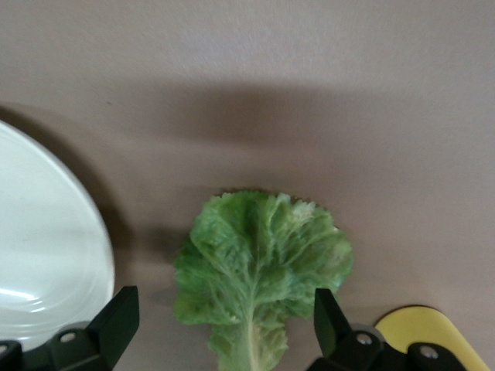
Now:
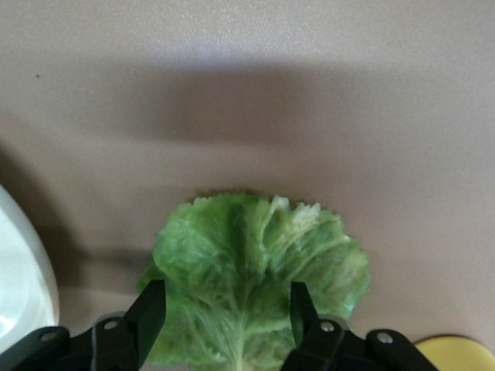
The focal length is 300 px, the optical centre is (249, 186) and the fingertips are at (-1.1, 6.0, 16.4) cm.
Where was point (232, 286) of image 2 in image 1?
[246, 263]
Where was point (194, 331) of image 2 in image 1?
[216, 299]
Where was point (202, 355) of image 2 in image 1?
[222, 317]
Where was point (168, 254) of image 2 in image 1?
[202, 233]
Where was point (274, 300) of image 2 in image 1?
[278, 276]
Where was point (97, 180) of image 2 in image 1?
[146, 178]
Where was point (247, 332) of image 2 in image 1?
[257, 301]
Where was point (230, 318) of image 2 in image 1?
[244, 289]
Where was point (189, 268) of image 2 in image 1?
[217, 245]
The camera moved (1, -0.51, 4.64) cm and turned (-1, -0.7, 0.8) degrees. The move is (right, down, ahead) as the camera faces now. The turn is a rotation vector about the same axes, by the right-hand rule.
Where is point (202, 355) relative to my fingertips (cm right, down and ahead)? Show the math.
Match in image 1: (222, 317)
Lens distortion: small
Without the rotation = (222, 317) rotated by (1, 0.7, -0.8) degrees = (228, 311)
Shift in y = 311 - 355 = -44 px
Pixels from centre = 311 - 186 = 125 px
Depth = (focal length * move down - pixels from centre * move ahead) / shift = (300 * (-0.51) - 125 * 4.64) / (-44) = (-153 - 580) / (-44) = -733 / (-44) = 16.7 cm
Right of the camera = (x - centre x) * depth / focal length = (202 - 249) * 16.7 / 300 = -2.6 cm
Down from the camera = (y - centre y) * depth / focal length = (355 - 186) * 16.7 / 300 = 9.4 cm
From the fingertips = (right, down, depth) - fingertips = (-2.6, 9.4, 16.7) - (-1.1, 6.0, 16.4) = (-1.5, 3.4, 0.3) cm
Between the fingers? no
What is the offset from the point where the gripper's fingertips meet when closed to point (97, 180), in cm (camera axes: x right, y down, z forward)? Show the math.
Match in image 1: (146, 178)
Lens distortion: small
Without the rotation = (146, 178) rotated by (1, 0.7, -0.8) degrees = (150, 174)
Shift in x = 150 - 97 = 53 px
Pixels from centre = 150 - 249 = -99 px
Depth = (focal length * move right - pixels from centre * move ahead) / shift = (300 * 1 - (-99) * 4.64) / 53 = (300 - (-459.36)) / 53 = 759.36 / 53 = 14.3 cm
Right of the camera = (x - centre x) * depth / focal length = (97 - 249) * 14.3 / 300 = -7.2 cm
Down from the camera = (y - centre y) * depth / focal length = (180 - 186) * 14.3 / 300 = -0.3 cm
From the fingertips = (right, down, depth) - fingertips = (-7.2, -0.3, 14.3) - (-1.1, 6.0, 16.4) = (-6.1, -6.3, -2.1) cm
Between the fingers? no
